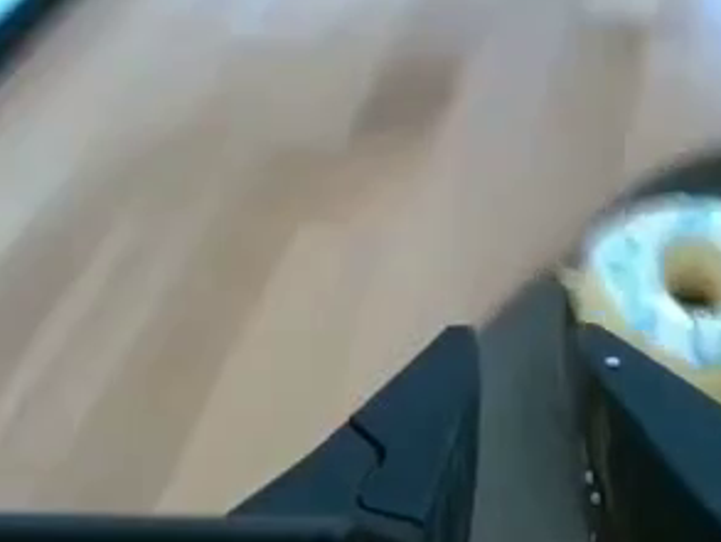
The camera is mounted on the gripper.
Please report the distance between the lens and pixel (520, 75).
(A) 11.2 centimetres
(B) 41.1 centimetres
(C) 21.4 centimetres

(B)

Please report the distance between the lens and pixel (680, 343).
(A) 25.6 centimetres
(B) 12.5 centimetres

(A)

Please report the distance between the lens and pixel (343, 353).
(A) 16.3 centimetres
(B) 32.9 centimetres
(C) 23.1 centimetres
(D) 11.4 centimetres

(B)

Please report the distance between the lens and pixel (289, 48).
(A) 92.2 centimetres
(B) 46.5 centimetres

(B)

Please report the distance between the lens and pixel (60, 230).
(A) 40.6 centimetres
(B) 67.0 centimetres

(A)

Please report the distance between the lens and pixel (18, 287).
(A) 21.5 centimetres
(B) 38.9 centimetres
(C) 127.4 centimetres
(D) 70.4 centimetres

(B)

